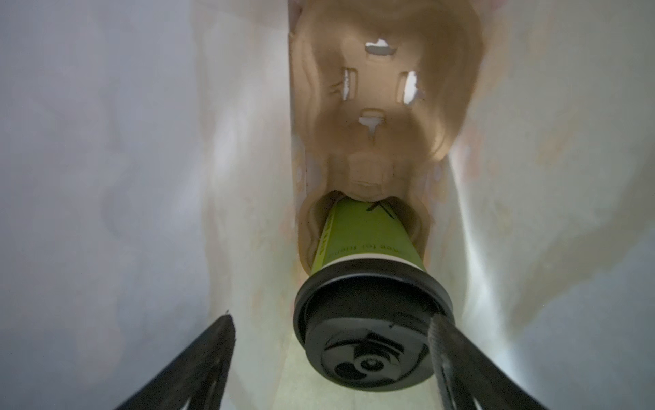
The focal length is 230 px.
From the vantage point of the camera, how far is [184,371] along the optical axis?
0.237ft

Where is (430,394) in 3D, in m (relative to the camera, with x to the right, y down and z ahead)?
(0.105, 0.196, 0.243)

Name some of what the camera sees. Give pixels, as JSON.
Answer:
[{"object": "black-lidded green paper cup", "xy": [357, 234]}]

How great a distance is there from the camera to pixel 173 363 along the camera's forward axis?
0.235 ft

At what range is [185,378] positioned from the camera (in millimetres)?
72

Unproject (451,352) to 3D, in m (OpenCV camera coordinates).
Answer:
(0.039, 0.047, 0.075)

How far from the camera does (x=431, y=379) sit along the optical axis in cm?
25.3

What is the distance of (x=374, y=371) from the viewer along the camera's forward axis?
114mm

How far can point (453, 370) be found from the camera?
75mm

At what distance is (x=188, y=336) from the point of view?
13.7 cm

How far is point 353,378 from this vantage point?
117 millimetres
